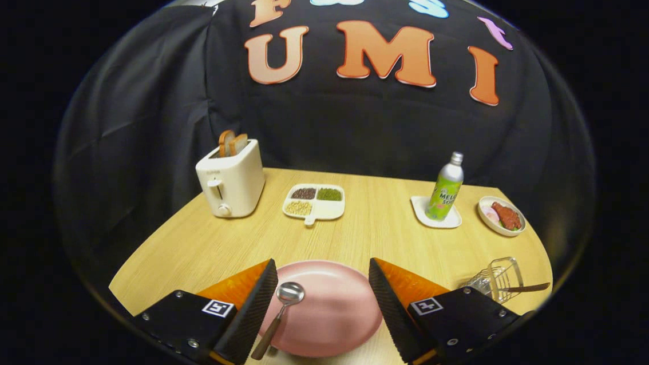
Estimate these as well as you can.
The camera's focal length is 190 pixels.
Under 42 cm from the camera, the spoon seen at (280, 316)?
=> Yes
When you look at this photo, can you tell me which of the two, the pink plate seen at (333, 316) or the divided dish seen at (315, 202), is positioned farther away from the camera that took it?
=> The divided dish
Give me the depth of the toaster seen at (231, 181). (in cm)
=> About 38.3 cm
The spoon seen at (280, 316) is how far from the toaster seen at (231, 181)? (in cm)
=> About 32.5 cm
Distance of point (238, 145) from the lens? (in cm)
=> About 43.6 cm
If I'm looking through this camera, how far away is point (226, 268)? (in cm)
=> About 29.5 cm
